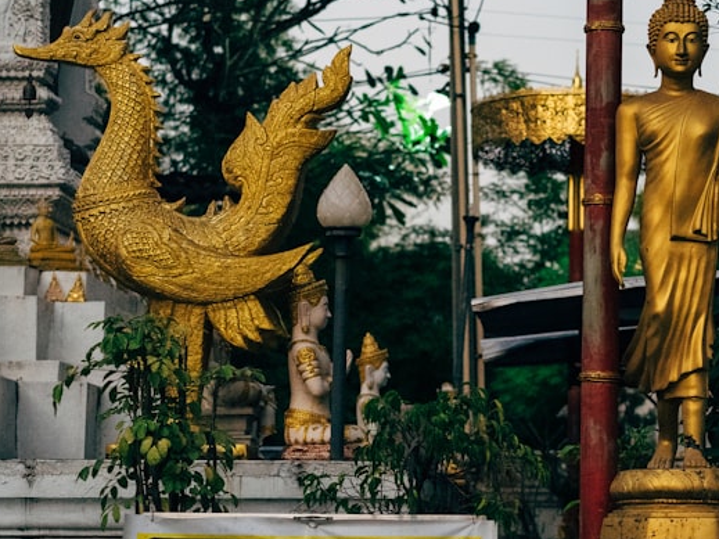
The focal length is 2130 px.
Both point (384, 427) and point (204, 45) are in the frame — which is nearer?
point (384, 427)

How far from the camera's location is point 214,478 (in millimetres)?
9418

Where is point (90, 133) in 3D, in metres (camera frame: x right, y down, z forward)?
(-2.50, -1.26, 20.11)

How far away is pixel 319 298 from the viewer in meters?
12.2

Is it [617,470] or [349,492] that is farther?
[349,492]

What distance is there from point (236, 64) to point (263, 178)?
1071 centimetres

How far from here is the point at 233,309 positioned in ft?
39.1

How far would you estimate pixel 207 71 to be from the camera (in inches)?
926

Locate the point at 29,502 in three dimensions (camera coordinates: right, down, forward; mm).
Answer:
(-1643, 1162, 10719)

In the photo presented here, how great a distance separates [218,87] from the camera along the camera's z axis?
2286cm

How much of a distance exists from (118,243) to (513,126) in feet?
37.2

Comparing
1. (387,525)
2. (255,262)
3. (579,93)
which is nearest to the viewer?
(387,525)

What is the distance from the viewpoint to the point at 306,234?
24368 millimetres

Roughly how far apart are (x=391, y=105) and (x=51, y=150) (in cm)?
1279

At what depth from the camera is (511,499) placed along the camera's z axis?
11.7m

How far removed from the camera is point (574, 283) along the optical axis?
14.5 metres

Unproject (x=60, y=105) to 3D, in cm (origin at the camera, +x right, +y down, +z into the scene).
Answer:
(-246, -134, 1776)

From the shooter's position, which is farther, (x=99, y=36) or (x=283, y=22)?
(x=283, y=22)

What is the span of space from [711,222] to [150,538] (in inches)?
104

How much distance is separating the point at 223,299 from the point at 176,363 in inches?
69.8

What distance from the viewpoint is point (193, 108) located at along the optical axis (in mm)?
25736

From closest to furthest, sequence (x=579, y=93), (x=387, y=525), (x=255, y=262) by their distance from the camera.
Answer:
(x=387, y=525) → (x=255, y=262) → (x=579, y=93)

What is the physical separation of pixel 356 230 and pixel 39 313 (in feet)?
8.13
